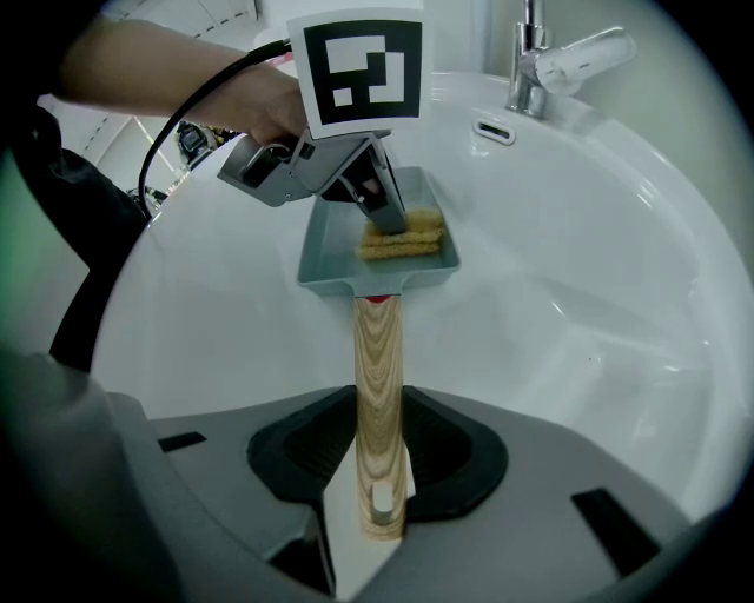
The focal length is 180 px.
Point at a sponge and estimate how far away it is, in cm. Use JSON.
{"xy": [425, 231], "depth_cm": 18.5}
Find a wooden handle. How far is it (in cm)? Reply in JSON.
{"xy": [381, 457], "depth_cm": 9.8}
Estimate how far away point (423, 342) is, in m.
0.158
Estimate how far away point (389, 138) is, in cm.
26.7
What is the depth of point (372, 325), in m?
0.130
